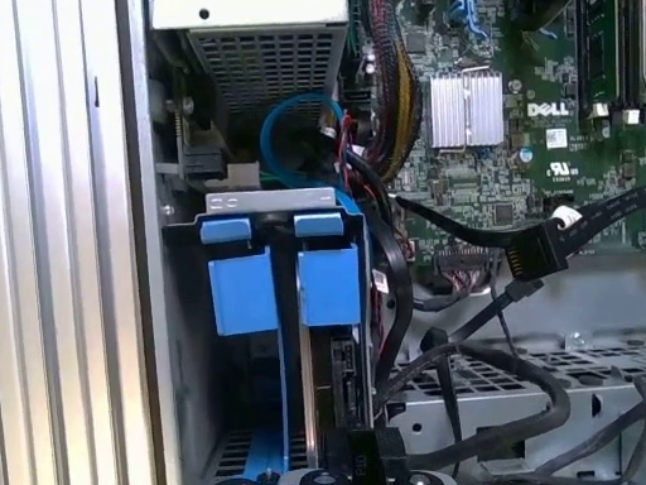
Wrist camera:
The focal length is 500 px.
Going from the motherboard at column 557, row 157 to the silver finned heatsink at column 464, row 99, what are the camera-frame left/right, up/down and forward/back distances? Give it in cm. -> left by 6.1 / up by 3.1 / back by 1.3
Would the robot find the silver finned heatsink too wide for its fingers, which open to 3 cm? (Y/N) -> Y
